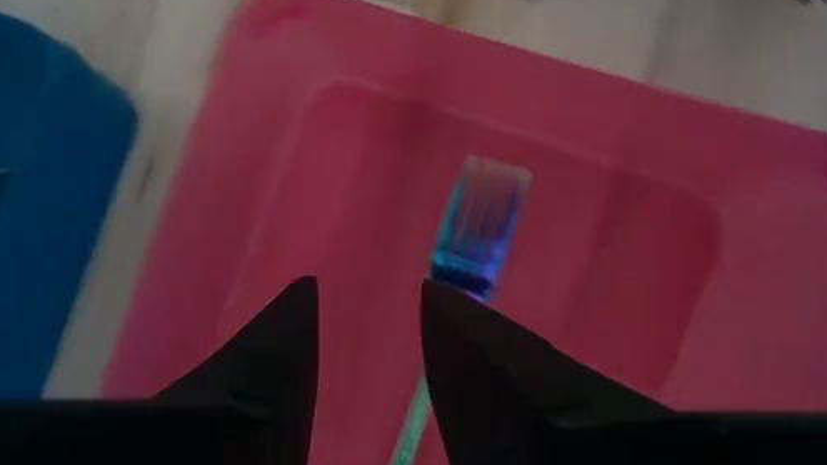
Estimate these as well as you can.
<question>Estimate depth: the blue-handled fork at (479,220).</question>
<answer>21.1 cm.</answer>
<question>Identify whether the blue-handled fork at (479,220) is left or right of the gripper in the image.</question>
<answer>Right.</answer>
